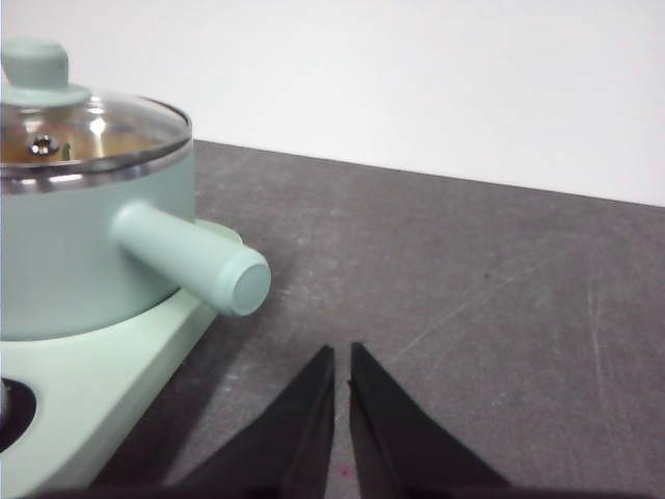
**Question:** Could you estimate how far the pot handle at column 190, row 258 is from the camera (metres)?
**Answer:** around 0.209 m

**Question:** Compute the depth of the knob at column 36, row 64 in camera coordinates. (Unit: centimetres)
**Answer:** around 24.2 cm

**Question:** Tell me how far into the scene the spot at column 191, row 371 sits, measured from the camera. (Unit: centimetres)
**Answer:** around 31.0 cm

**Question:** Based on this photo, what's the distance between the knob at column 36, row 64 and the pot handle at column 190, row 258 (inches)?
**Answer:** around 5.4 in

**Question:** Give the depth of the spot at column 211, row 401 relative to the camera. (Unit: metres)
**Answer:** around 0.289 m

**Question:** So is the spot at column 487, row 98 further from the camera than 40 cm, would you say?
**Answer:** yes

